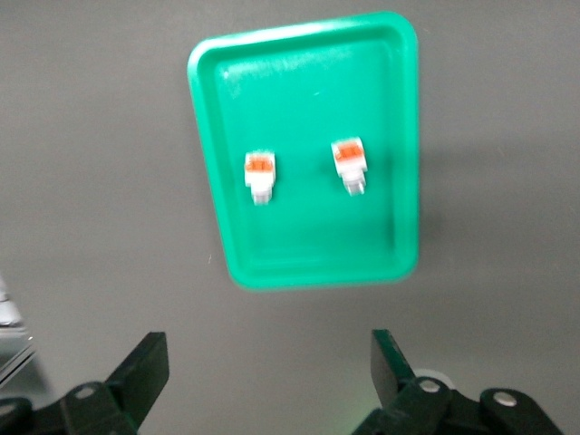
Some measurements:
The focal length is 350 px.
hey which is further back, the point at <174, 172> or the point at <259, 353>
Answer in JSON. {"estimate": "point at <259, 353>"}
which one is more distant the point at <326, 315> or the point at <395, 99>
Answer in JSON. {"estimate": "point at <326, 315>"}
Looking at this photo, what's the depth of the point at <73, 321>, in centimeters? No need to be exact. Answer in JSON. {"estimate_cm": 60}
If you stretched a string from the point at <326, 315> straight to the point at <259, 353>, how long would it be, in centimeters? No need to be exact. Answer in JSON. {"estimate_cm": 14}
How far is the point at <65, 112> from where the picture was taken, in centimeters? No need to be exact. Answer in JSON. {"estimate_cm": 47}
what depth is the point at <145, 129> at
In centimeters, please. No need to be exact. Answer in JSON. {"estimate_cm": 47}
